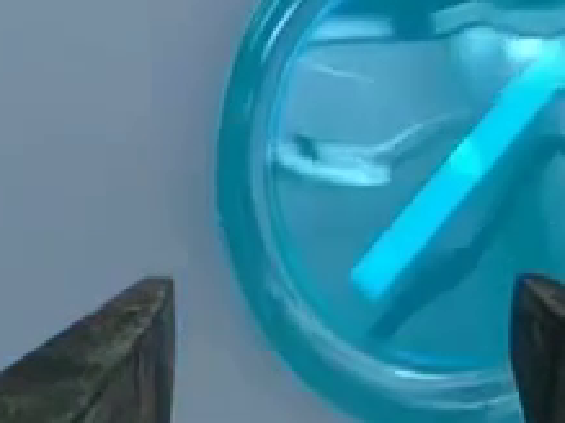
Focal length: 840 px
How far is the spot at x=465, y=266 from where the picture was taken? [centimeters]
25.0 centimeters
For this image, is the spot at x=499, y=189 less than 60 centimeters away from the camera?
Yes
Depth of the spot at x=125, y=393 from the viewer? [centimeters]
8.0 centimeters
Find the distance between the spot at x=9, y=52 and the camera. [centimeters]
20.2 centimeters
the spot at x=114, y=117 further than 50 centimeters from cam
No
